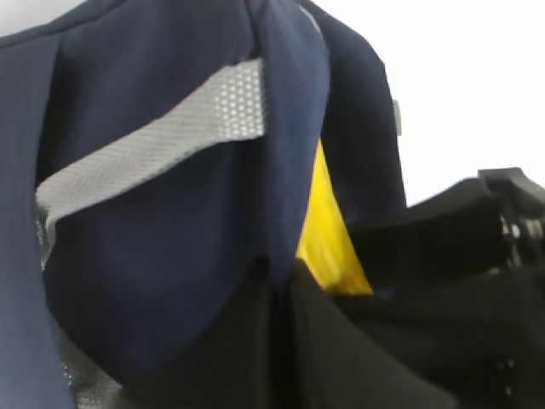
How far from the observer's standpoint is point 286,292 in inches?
3.90

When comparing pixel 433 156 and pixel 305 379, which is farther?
pixel 433 156

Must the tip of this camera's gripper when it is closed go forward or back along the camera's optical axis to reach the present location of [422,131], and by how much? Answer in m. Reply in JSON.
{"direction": "forward", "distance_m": 0.361}

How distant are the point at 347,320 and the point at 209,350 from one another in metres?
0.030

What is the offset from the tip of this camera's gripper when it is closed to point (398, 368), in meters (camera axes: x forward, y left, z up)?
(-0.053, -0.018, 0.003)

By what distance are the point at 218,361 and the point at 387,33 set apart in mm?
453

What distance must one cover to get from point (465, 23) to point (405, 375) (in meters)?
0.555

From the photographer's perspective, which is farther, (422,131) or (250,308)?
(422,131)

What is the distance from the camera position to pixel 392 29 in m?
0.458

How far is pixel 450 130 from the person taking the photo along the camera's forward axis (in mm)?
506

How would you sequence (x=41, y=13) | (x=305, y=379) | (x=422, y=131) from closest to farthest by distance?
(x=305, y=379)
(x=41, y=13)
(x=422, y=131)

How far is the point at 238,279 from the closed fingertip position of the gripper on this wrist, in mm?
15

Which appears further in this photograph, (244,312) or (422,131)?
(422,131)

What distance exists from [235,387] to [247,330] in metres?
0.020

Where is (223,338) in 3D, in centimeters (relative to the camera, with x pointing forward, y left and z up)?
(7.5, 0.9, -2.7)

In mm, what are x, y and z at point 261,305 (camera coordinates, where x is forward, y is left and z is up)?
(89, 2, -24)

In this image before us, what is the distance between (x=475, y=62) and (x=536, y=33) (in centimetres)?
15.4

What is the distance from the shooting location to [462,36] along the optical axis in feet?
1.694

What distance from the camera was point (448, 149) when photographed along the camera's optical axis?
1.652ft

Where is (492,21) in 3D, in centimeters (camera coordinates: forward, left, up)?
(54.9, -28.5, 21.9)

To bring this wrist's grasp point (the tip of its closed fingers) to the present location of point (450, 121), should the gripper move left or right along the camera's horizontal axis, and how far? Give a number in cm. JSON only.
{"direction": "right", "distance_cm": 21.1}

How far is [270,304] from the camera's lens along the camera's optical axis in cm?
9.2

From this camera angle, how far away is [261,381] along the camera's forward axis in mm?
61

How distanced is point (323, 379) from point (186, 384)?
0.065 feet

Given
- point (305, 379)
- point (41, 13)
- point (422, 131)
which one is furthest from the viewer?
point (422, 131)

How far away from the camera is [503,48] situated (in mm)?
559

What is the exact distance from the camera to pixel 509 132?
0.563 meters
